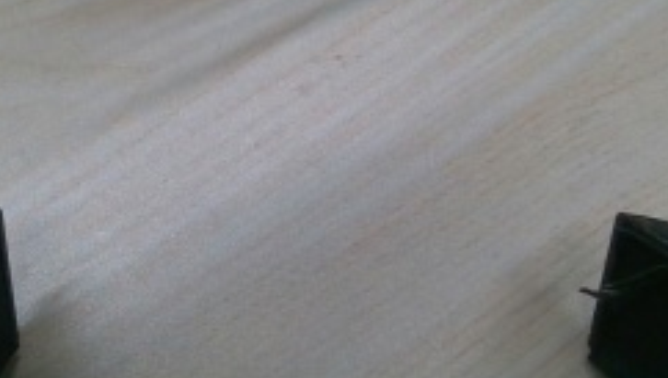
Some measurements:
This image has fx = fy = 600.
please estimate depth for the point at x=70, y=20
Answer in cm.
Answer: 12.1 centimeters
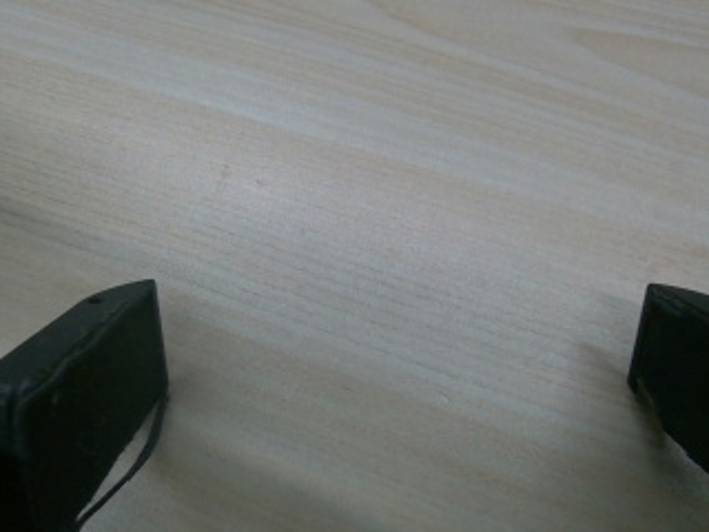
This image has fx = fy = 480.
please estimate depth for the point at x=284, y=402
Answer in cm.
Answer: 9.8 centimeters
